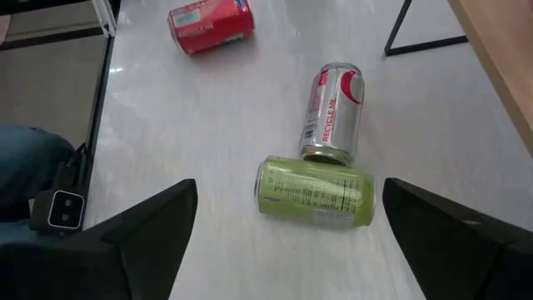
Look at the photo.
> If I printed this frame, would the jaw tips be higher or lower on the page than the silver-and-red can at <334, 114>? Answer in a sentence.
The jaw tips are lower in the frame.
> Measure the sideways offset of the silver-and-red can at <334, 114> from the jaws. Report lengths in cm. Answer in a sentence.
Seen from the wrist camera, the silver-and-red can at <334, 114> is offset from the fingertips by 6.4 cm to the right.
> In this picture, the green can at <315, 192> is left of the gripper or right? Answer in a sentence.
To line up with the green can at <315, 192>, the gripper must shift right.
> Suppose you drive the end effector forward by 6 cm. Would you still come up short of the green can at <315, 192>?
yes
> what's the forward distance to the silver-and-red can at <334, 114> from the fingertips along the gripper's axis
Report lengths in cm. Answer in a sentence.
For the fingertips to be even with the silver-and-red can at <334, 114>, the arm must advance 19.7 cm.
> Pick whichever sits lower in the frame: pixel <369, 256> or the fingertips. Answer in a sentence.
Pixel <369, 256> is lower in the frame.
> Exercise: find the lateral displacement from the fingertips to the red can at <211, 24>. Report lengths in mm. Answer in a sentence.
Centering the tool tip on the red can at <211, 24> calls for a sideways translation of 89 mm to the left.
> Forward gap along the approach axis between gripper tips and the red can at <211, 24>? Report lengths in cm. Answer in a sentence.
The red can at <211, 24> lies ahead of the gripper tips, along the gripper axis, by 32.6 cm.
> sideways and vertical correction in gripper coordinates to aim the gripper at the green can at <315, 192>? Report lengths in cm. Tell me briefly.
Move 3.8 cm to the right and 7.9 cm down.
